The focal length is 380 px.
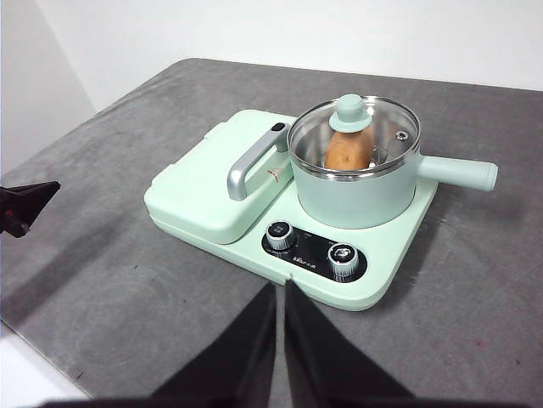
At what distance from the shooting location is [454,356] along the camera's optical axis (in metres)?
0.392

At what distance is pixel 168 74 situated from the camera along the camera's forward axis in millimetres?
1071

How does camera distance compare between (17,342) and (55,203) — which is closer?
(17,342)

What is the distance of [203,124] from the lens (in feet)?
2.736

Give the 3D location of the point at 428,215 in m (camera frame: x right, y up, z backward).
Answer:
(0.209, -0.018, -0.532)

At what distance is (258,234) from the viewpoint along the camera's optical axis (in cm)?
48.8

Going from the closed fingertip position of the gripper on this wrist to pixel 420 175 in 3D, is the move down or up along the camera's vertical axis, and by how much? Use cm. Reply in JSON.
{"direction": "up", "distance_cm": 6.1}

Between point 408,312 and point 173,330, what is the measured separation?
0.281 m

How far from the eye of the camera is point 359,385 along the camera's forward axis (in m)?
0.069

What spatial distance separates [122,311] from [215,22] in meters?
0.794

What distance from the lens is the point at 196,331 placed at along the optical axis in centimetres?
46.7

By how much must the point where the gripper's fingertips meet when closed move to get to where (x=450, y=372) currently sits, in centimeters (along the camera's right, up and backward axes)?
(17.0, -13.9, -25.8)

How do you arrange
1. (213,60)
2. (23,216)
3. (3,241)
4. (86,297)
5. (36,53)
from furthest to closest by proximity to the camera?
(36,53)
(213,60)
(3,241)
(86,297)
(23,216)

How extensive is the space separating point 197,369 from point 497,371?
0.400 m

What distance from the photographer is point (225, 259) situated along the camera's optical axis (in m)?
0.541

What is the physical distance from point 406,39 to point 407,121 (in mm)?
405

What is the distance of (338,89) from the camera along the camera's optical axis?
833mm

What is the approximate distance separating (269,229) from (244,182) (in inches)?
2.92

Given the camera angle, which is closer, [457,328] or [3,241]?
[457,328]

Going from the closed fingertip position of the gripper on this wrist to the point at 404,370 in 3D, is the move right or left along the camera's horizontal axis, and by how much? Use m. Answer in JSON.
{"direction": "right", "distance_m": 0.127}

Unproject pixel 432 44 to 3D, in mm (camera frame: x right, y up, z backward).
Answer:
(300, 308, -750)

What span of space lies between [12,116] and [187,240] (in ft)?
4.180

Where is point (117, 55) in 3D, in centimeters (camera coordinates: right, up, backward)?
(-55.8, 51.0, -133.5)

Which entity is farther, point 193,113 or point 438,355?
point 193,113

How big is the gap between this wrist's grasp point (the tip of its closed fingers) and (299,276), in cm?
31.5

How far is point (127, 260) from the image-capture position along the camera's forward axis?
0.576 m

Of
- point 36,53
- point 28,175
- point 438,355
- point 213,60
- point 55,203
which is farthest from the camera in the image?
point 36,53
